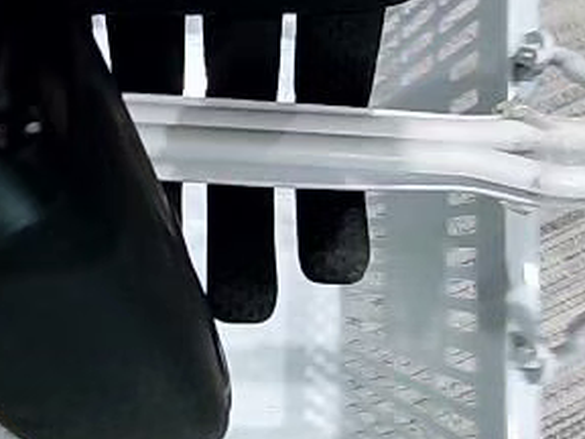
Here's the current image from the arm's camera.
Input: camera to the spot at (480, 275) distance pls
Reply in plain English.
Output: Along the camera's viewing axis, the spot at (480, 275) is 0.275m out.
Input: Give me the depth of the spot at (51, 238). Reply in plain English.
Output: The spot at (51, 238) has a depth from the camera of 0.061m.
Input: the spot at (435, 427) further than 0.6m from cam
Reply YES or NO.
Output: NO
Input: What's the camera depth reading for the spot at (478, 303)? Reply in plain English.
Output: In this image, the depth of the spot at (478, 303) is roughly 0.282m.
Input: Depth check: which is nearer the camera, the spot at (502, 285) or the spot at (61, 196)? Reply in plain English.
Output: Between the spot at (502, 285) and the spot at (61, 196), the one that comes first in depth is the spot at (61, 196).
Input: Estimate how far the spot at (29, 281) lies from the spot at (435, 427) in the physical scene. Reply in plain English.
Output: The spot at (435, 427) and the spot at (29, 281) sit about 0.285m from each other.
